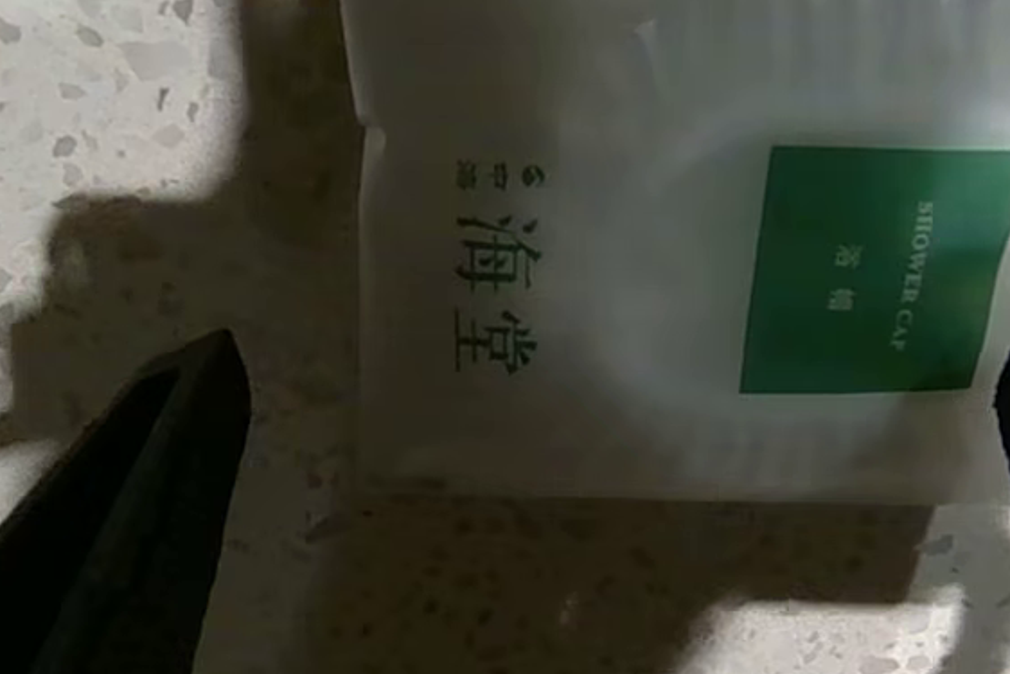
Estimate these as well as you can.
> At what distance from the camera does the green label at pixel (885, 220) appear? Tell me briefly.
The green label at pixel (885, 220) sits 132 mm from the camera.
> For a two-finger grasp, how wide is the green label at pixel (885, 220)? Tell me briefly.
The green label at pixel (885, 220) measures 28 mm across.
